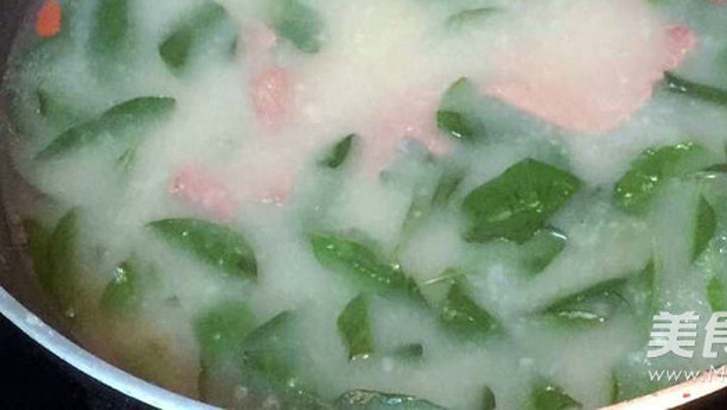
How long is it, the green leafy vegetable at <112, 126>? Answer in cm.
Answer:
Probably 4.4 cm.
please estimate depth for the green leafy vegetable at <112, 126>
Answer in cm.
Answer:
Its depth is about 51.8 cm.
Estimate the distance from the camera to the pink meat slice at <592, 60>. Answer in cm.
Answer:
It's roughly 52.7 cm from the lens.
